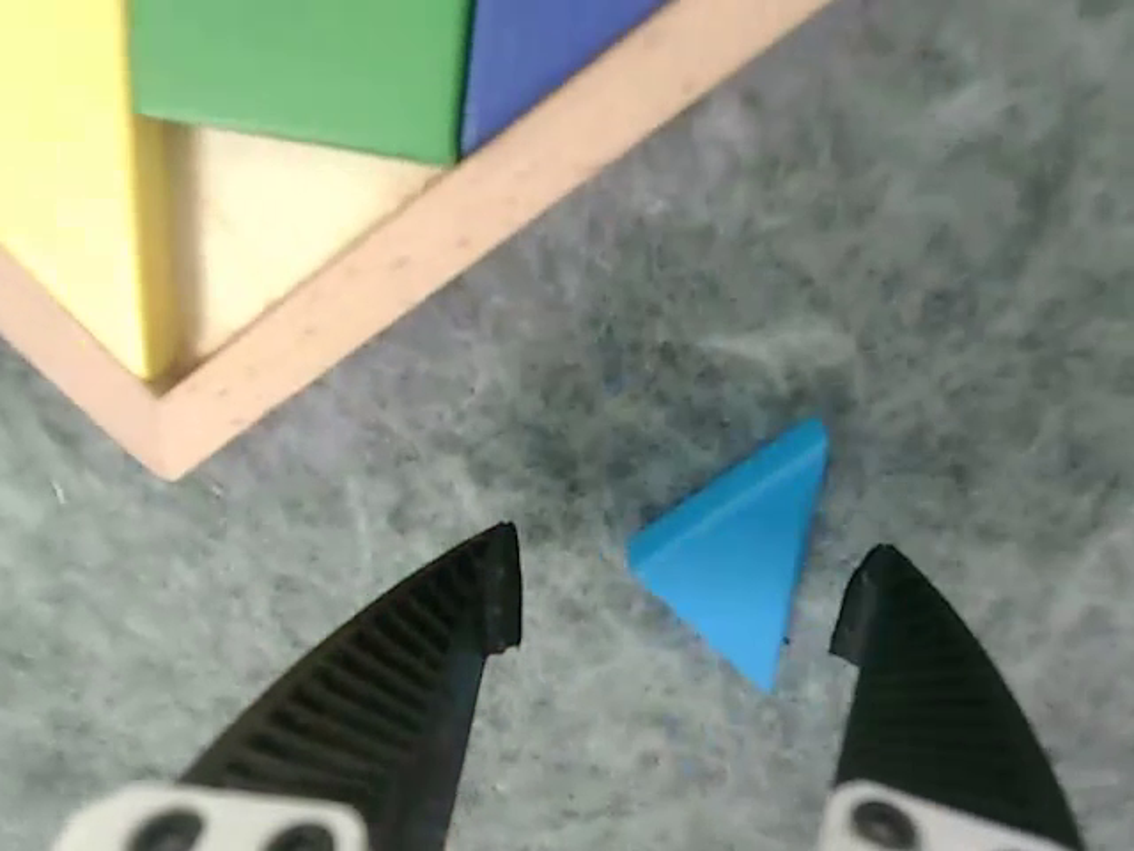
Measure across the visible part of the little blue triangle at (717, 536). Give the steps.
Actual size: about 2.3 cm
Edges: (653, 521), (805, 557)
Size in the image = sqrt((805 - 653)^2 + (557 - 521)^2) = 156 px
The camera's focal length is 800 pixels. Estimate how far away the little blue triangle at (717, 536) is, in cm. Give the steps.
Depth = focal length * actual size / size in the image = 800 * 2.3 / 156 = 11.8 cm
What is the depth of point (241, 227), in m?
0.109
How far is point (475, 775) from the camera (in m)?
0.153
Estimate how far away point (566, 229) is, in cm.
10.8
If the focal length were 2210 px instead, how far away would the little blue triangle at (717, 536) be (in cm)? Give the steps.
Depth = focal length * actual size / size in the image = 2210 * 2.3 / 156 = 32.6 cm
